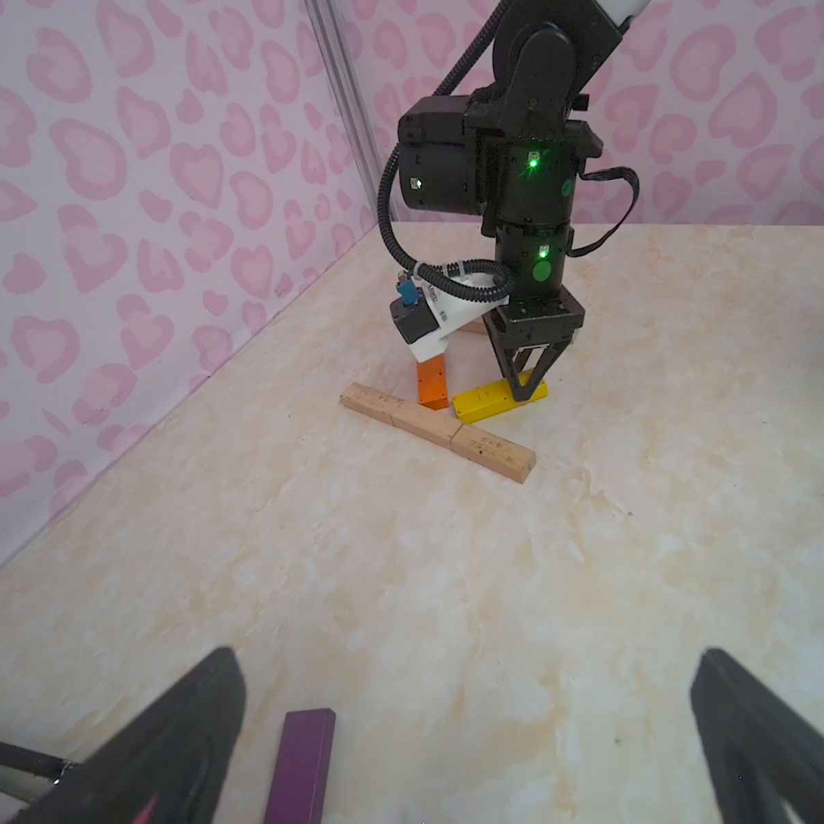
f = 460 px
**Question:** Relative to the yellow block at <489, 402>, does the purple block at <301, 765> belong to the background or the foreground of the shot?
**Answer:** the foreground

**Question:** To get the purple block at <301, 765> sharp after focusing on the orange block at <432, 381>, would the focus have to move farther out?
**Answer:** no

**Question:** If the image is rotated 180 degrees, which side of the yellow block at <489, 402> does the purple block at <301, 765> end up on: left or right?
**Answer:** right

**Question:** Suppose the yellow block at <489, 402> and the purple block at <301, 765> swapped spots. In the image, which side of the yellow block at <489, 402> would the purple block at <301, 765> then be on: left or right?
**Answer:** right

